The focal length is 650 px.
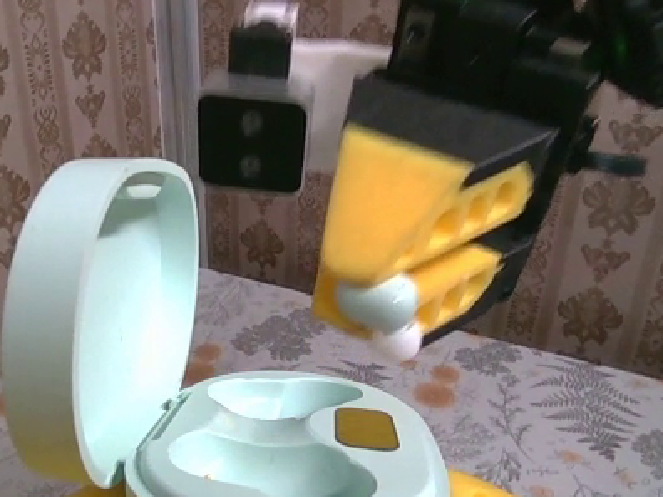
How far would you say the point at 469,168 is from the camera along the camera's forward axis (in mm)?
161

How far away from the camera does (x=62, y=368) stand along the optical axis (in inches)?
2.36

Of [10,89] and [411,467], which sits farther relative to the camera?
[10,89]

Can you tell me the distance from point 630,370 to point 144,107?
663 mm

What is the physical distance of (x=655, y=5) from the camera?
24.6 cm

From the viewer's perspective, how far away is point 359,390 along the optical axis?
10.5cm

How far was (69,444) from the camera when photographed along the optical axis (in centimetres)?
6.4

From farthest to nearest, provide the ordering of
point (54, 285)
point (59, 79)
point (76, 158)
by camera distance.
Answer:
point (76, 158) → point (59, 79) → point (54, 285)

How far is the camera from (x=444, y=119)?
0.589 ft

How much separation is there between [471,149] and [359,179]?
0.096 feet

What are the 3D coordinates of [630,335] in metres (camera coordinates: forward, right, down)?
(0.749, 0.330, 0.097)

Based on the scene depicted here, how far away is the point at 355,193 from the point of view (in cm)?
16.5

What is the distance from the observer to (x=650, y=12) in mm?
246

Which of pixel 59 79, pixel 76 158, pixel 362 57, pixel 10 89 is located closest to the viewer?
pixel 362 57

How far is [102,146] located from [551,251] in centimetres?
53.4

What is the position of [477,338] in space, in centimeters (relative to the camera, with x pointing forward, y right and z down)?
(74.4, 16.2, 10.2)

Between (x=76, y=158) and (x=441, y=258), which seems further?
(x=76, y=158)

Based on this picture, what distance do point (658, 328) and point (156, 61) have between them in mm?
671

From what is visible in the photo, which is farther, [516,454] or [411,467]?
[516,454]

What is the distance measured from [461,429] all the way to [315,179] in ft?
1.235

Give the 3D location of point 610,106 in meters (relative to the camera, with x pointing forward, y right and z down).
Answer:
(0.675, 0.274, -0.140)

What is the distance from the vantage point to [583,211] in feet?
2.367

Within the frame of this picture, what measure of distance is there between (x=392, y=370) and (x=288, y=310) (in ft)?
0.541
